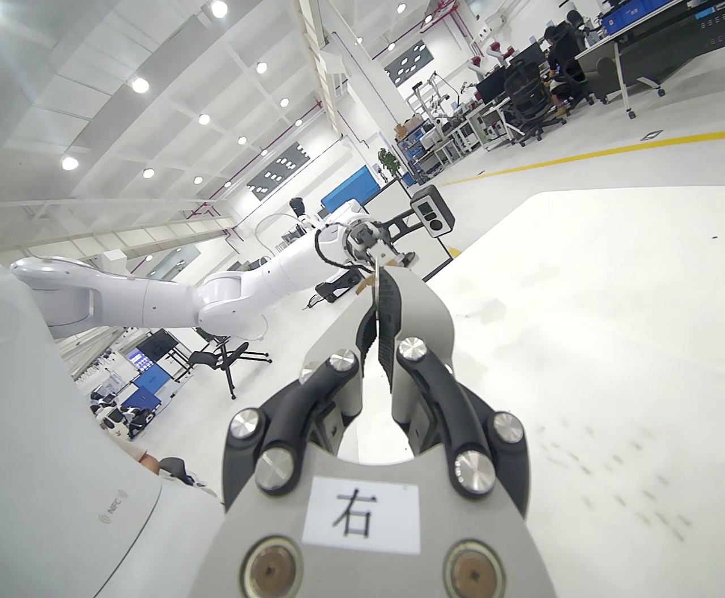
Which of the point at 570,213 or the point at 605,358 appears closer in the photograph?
the point at 605,358

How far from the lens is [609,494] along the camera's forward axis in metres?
0.181

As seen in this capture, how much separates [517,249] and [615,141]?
267.7 centimetres

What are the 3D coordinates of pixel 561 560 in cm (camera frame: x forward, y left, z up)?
(17.1, -12.9, -18.7)

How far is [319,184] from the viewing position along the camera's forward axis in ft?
19.679

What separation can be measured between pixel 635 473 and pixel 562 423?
64 mm

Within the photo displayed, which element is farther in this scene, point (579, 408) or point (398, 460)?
point (398, 460)

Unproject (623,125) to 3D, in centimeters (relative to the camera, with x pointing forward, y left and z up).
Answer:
(229.0, -223.8, 146.3)

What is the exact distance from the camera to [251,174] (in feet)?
19.484

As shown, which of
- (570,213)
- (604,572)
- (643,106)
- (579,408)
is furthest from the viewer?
(643,106)

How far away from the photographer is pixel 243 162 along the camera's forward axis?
19.163ft

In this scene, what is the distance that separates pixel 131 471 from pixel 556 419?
49.0cm

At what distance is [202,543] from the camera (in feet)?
0.975

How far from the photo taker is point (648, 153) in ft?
5.609

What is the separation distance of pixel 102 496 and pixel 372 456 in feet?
1.051

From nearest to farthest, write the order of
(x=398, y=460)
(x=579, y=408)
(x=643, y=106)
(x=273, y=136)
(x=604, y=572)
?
(x=604, y=572) → (x=579, y=408) → (x=398, y=460) → (x=643, y=106) → (x=273, y=136)

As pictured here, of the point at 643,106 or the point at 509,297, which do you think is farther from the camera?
the point at 643,106

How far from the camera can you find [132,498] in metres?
0.284

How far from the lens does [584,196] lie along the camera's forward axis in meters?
0.492

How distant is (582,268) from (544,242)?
0.388 ft

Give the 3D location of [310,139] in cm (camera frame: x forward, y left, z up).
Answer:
(599.4, 138.0, 338.0)

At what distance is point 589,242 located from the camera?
393 millimetres

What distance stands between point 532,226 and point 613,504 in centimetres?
47.9
